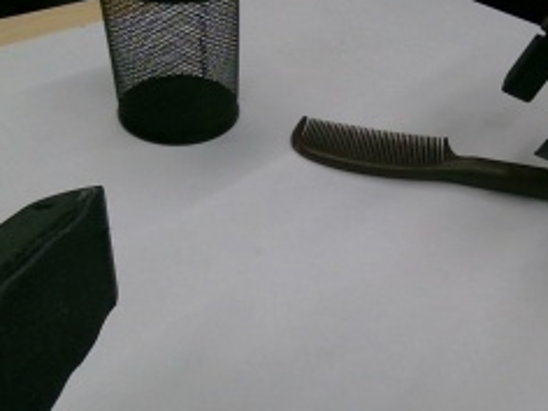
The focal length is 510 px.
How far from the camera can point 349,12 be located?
0.518 meters

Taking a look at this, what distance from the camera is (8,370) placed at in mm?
69

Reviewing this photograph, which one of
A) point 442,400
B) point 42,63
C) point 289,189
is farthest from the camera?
point 42,63

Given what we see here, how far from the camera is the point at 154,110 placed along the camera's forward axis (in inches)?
12.60

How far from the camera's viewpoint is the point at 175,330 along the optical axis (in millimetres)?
233

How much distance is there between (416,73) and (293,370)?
1.000 feet

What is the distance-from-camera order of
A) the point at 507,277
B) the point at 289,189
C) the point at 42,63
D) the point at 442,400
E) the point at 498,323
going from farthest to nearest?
the point at 42,63 → the point at 289,189 → the point at 507,277 → the point at 498,323 → the point at 442,400

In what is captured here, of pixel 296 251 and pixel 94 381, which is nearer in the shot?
pixel 94 381

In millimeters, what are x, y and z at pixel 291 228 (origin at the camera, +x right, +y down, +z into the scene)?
(10, 13, 284)

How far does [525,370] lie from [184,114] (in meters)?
0.239

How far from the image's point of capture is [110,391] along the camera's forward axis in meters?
0.211

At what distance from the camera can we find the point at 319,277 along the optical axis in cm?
26.0

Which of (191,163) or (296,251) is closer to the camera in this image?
(296,251)

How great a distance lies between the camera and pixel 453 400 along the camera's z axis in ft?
0.691

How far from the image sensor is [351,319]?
0.790 feet

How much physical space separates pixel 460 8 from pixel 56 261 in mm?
581

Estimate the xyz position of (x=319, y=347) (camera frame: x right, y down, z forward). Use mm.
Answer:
(21, 65, 229)

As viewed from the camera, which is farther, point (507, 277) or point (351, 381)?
point (507, 277)

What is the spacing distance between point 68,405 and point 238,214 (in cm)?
12.8

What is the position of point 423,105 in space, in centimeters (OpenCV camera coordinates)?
(11.9, -8.0, 39.2)

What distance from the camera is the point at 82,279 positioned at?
0.088 metres

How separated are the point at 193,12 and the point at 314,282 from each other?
159 millimetres

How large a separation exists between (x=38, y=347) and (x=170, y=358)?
15.4cm
